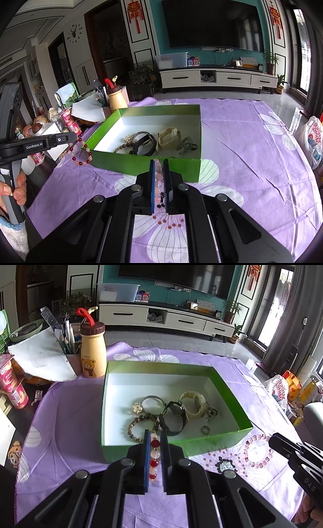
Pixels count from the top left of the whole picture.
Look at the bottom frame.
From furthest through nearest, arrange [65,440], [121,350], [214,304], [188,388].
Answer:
1. [214,304]
2. [121,350]
3. [188,388]
4. [65,440]

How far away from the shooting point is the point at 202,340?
2.053m

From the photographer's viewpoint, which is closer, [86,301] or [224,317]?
[86,301]

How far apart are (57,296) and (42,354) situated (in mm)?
3526

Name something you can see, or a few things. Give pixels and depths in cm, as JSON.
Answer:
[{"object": "box", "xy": [202, 443], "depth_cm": 22.6}]

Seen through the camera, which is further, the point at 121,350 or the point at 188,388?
the point at 121,350

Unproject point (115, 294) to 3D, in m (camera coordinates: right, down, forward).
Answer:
(-0.523, -1.184, 1.355)

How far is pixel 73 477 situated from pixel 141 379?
0.316 metres

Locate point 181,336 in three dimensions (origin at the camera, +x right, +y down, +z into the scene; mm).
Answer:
(288, -845, 1958)

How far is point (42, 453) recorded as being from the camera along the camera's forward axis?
189 mm

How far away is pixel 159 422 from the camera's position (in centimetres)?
29.4

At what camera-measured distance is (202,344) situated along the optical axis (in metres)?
1.930

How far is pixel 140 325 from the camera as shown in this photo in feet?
5.601

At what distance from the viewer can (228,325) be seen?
1.980 meters

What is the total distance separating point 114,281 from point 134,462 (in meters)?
2.117

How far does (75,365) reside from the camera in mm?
340

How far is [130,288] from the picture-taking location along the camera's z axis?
1.321m

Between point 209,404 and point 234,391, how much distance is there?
0.494ft
